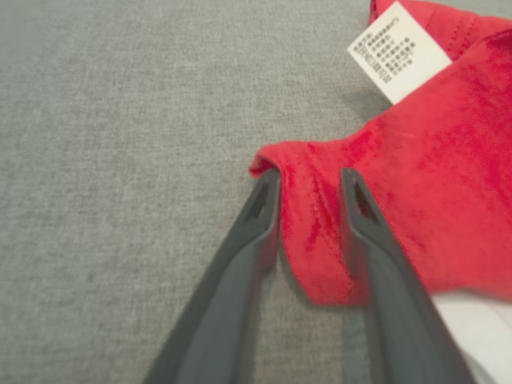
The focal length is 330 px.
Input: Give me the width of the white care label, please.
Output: 2.6 centimetres
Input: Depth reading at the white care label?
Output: 12.5 centimetres
